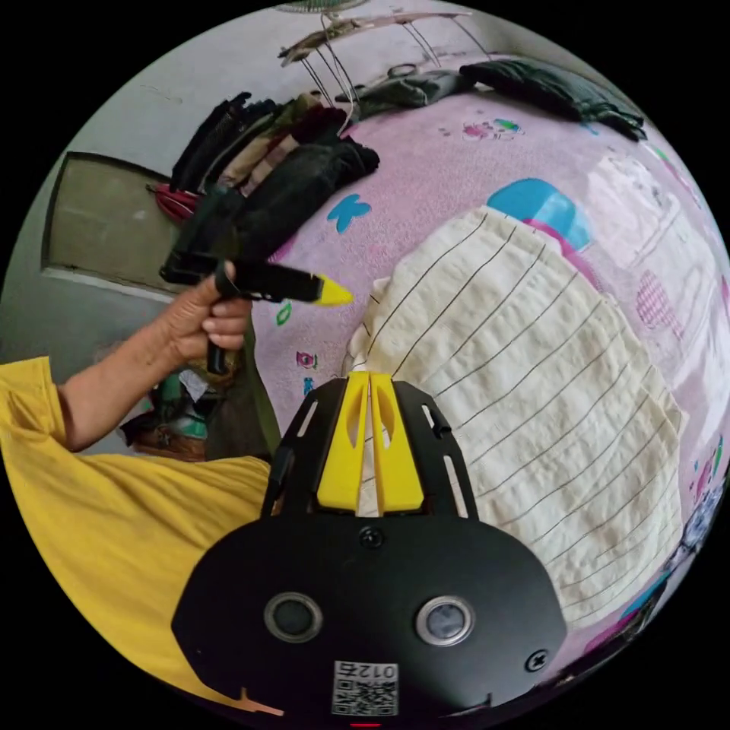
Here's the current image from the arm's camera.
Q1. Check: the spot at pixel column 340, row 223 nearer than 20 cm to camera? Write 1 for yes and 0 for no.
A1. 0

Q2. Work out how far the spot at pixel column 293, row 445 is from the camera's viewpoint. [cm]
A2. 7 cm

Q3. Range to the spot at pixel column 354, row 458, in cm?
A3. 7 cm

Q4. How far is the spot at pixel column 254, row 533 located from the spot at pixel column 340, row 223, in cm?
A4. 42 cm

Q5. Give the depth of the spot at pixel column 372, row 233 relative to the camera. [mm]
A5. 288 mm

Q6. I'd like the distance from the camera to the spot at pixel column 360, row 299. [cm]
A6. 28 cm

